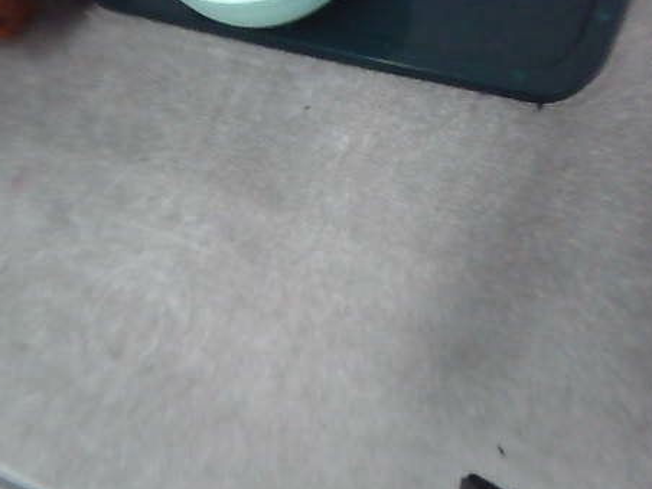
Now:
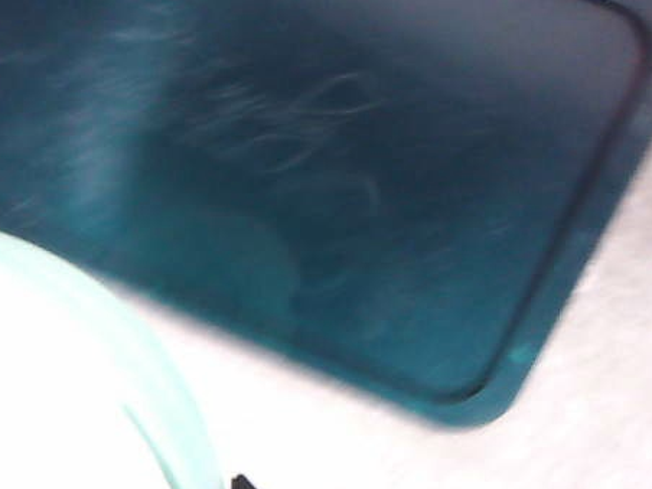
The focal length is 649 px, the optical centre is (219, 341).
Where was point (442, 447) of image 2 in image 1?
[550, 122]
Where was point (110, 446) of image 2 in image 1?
out of view
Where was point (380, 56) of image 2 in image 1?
out of view
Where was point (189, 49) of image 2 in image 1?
out of view
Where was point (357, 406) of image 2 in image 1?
[467, 99]
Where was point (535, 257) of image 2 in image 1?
out of view
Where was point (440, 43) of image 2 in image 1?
out of view
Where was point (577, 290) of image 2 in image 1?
out of view
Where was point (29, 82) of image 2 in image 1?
out of view
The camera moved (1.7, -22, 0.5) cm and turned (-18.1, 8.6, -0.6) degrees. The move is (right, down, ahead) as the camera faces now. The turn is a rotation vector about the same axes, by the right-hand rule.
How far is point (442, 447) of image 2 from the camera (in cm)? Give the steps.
Match in image 1: (550, 122)
Lens distortion: small
Without the rotation = (550, 122) rotated by (18.1, -8.6, 0.6) degrees = (483, -113)
Parallax in y = -113 - 447 = -560 px
Pixels from centre = -113 - 341 = -454 px
Depth = (focal length × move down - pixels from centre × move ahead) / parallax = (649 × (-22) - (-454) × 0.5) / (-560) = (-14278 - (-227)) / (-560) = -14051 / (-560) = 25.1 cm
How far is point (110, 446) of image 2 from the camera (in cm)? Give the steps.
Match in image 1: out of view, so can't triangulate
Estimated depth ≈ 14.8 cm
